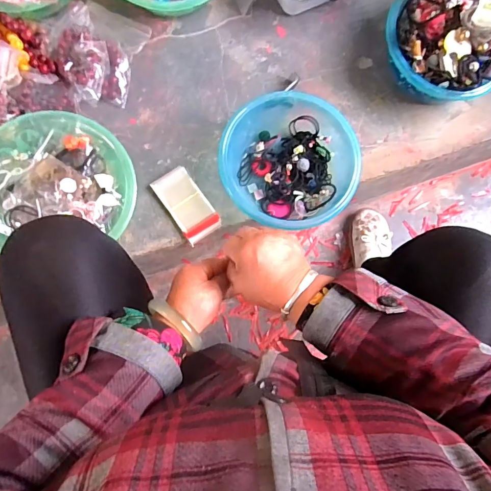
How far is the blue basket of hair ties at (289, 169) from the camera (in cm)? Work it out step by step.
Edge pixels: (217, 160), (362, 160)
True size ~ 24.7 cm
Apparent size = 362 - 217 = 145 px
Focal length ~ 380 px
Distance from the camera = focal length * true size / apparent size = 380 * 24.7 / 145 = 64.7 cm
